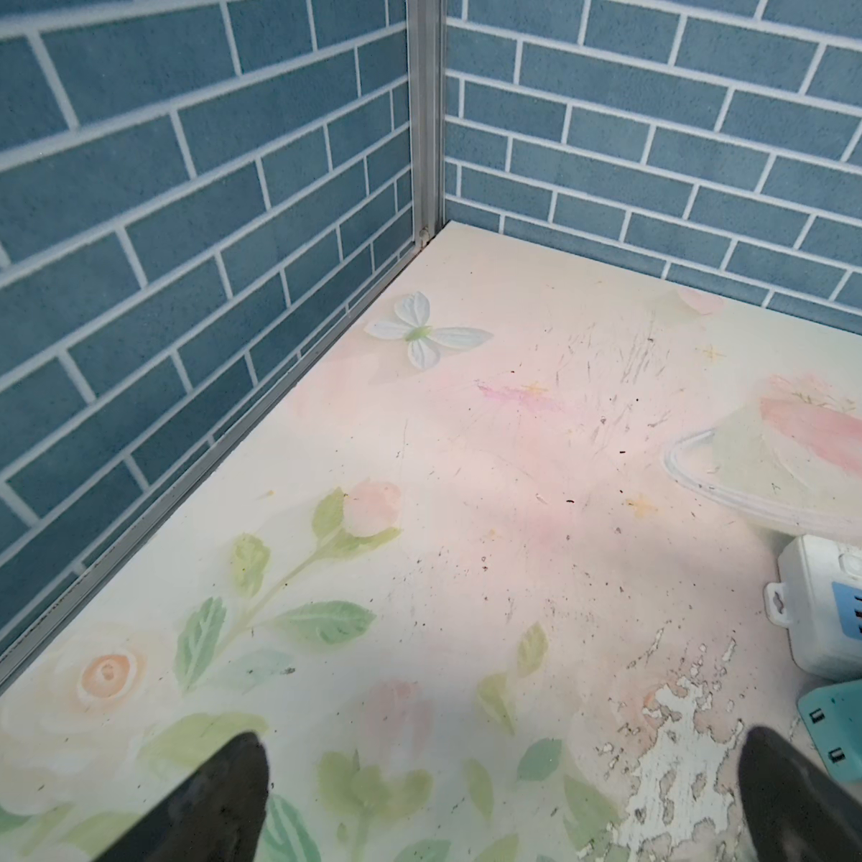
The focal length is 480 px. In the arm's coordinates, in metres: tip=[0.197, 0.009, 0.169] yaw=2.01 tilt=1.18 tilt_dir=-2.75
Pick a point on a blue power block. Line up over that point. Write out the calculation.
Blue power block: pixel (850, 713)
Where the gripper would land: (453, 835)
Error right in the picture: about 0.204 m
Error up in the picture: about 0.048 m
Picture right, in the arm's axes = (cos(yaw), sin(yaw)) = (cos(2.01), sin(2.01)) = (-0.425, 0.905)
Picture up, in the arm's axes = (-sin(yaw), cos(yaw)) = (-0.905, -0.425)
Move = error right * picture right + error up * picture up = 0.204 * (-0.425, 0.905) + 0.048 * (-0.905, -0.425) = (-0.130, 0.164) m
Goal = tip + move = (0.197, 0.009) + (-0.130, 0.164) = (0.067, 0.173) m
Distance to move = sqrt((-0.130)^2 + 0.164^2) = 0.209 m
Lined up before moving (within 0.02 m)? 0.209 >= 0.02, so no
